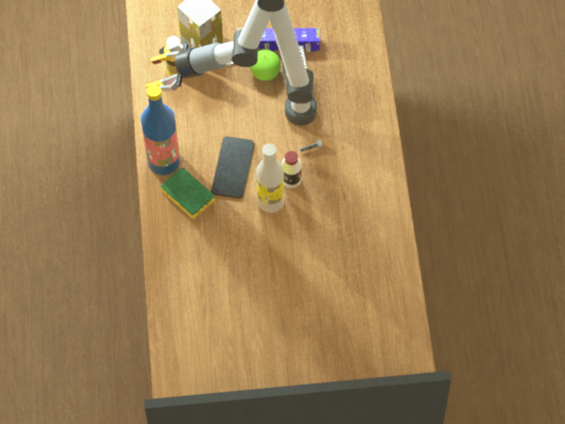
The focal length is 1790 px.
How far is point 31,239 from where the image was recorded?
497.0 cm

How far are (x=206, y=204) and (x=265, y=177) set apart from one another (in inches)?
7.46

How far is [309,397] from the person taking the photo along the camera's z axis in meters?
3.683

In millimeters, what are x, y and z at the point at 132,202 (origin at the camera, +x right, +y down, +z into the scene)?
(-419, -26, 5022)

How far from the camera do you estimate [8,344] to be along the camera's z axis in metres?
4.819

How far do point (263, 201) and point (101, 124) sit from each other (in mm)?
1252

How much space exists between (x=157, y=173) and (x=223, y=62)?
33.3 cm

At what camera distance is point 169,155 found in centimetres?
402.8

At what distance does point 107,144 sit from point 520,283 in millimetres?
1233

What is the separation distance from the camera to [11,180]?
5060 millimetres

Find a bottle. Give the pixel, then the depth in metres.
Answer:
(291, 170), 4.008 metres

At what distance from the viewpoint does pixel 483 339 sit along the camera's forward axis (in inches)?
189.34

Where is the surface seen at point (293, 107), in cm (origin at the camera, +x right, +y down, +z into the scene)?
(2.5, -24.1, 412.5)

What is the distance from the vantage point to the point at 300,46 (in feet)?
13.649

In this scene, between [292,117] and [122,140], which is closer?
[292,117]

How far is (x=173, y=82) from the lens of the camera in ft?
13.070

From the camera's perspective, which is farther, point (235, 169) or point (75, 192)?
point (75, 192)

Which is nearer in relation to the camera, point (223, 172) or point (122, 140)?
point (223, 172)
